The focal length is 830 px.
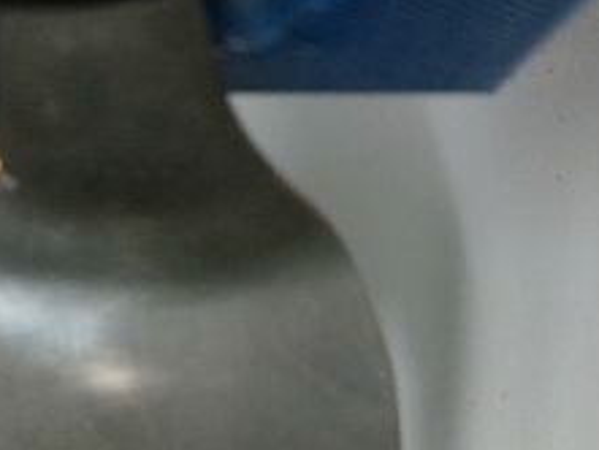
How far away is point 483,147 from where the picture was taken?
125 millimetres

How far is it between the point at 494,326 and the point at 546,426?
2.2 cm

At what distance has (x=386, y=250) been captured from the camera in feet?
0.423

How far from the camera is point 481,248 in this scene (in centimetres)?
13.0

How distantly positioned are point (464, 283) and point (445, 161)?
2.0cm

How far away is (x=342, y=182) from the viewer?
12.5 centimetres

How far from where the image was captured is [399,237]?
12.9 centimetres

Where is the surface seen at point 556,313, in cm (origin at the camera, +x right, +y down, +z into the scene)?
(4.2, 1.4, 13.5)

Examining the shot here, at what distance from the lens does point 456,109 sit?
123mm

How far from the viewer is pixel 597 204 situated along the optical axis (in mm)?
129

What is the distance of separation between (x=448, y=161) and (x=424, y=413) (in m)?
0.043

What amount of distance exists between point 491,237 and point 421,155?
0.018 m

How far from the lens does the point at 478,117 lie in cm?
12.4

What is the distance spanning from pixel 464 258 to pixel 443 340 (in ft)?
0.047

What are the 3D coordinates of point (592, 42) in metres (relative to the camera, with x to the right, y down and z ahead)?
(0.042, -0.026, 0.122)

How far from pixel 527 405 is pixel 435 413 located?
0.62 inches

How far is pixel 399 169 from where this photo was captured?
12.5 cm

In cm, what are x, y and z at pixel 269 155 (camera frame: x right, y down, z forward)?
(-0.4, -1.0, 12.4)
